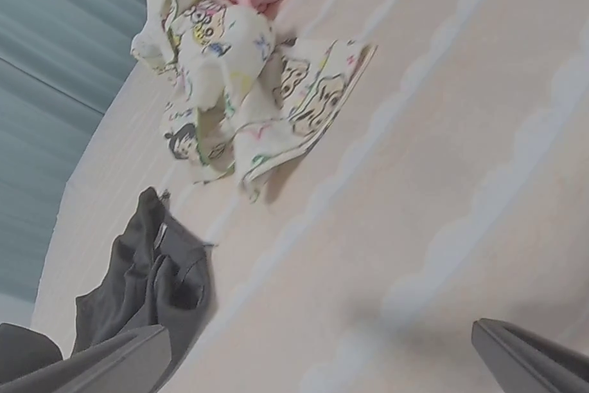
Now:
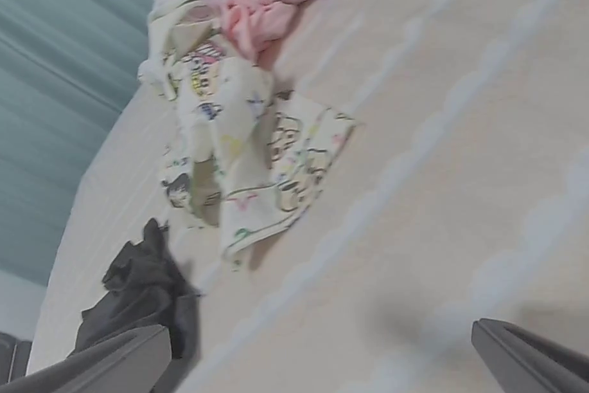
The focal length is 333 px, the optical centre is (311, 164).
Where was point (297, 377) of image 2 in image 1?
[337, 291]
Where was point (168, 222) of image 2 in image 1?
[168, 189]
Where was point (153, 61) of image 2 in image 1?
[150, 27]
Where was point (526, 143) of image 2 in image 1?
[541, 21]
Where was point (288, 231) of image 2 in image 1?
[308, 154]
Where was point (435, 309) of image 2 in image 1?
[484, 178]
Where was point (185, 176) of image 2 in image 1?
[190, 125]
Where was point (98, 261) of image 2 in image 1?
[90, 253]
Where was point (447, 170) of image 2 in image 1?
[469, 58]
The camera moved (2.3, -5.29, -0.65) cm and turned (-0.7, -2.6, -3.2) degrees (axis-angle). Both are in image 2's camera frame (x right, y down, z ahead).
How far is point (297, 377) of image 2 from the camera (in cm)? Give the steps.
Same point in image 1: (337, 291)
Lens distortion: too large to triangulate
Depth by eye ≈ 15.7 cm
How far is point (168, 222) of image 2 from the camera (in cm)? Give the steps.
Same point in image 1: (168, 189)
Lens distortion: too large to triangulate
Depth by eye ≈ 37.4 cm
